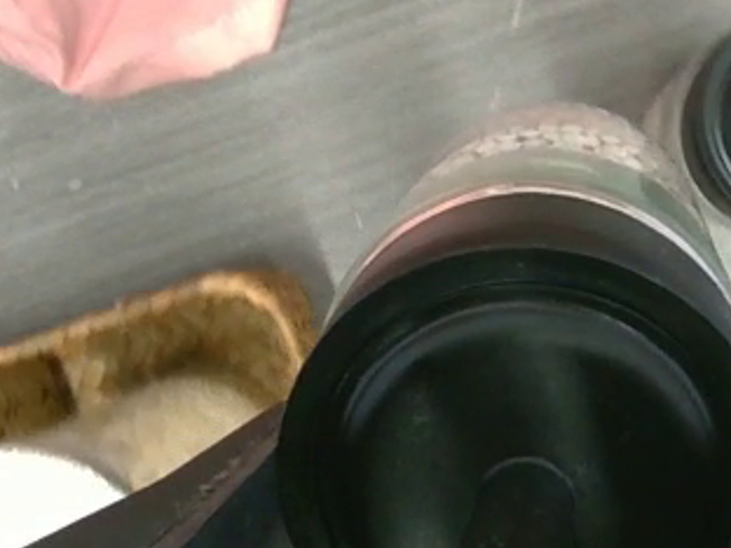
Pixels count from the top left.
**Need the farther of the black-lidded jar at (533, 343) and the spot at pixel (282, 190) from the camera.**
The spot at pixel (282, 190)

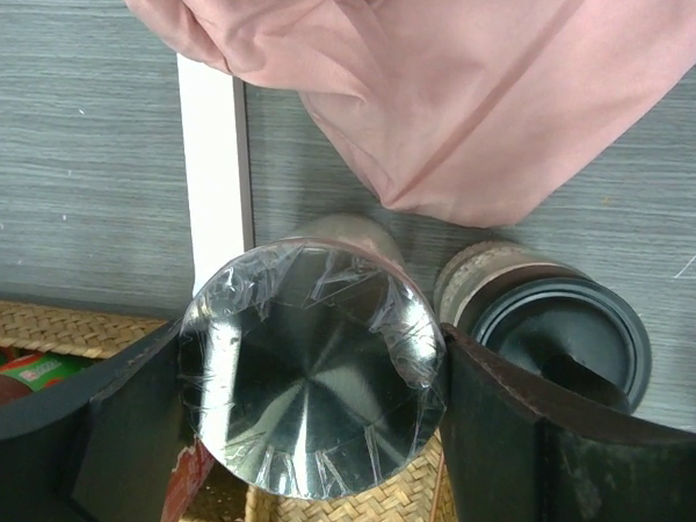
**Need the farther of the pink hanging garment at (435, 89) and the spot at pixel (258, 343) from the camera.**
The pink hanging garment at (435, 89)

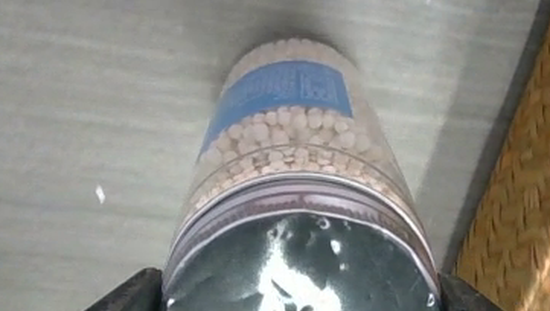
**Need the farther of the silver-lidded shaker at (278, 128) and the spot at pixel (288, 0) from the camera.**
The spot at pixel (288, 0)

